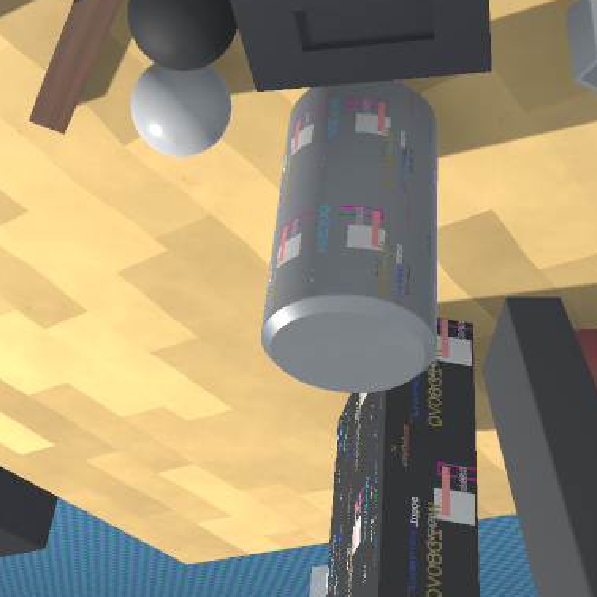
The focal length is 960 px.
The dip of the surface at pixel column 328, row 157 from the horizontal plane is 90°.
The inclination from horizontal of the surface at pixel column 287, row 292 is 90°.
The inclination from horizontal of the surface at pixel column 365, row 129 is 90°.
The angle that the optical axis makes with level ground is 34°.
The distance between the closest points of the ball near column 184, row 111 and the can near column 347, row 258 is 1.1 inches.
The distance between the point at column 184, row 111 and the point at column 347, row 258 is 3.7 inches.
